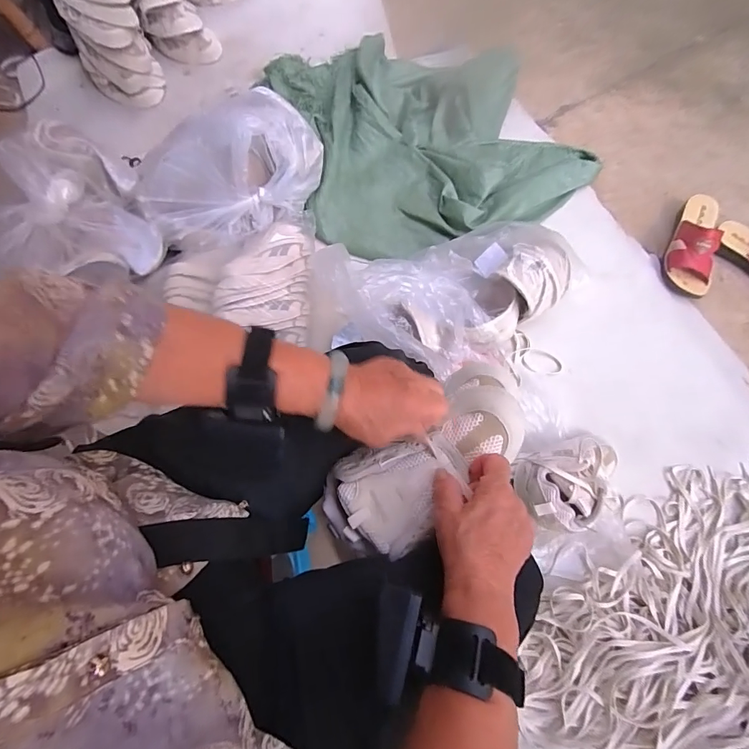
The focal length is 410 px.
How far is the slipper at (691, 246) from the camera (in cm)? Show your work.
Opposite edges: (705, 194), (683, 294)
Real size parallel to the image plane: about 20.8 cm
Size in pixels = sqrt((705 - 683)^2 + (294 - 194)^2) = 102 px
Depth = focal length * real size / size in pixels = 410 * 20.8 / 102 = 83.6 cm
